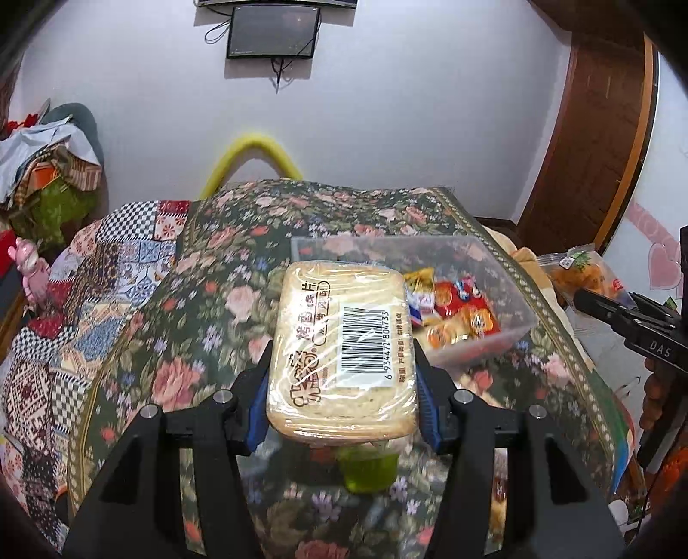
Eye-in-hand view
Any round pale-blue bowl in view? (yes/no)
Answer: No.
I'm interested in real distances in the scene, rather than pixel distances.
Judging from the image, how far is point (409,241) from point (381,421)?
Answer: 261 mm.
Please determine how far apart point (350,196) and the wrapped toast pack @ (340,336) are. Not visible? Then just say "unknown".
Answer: 650 mm.
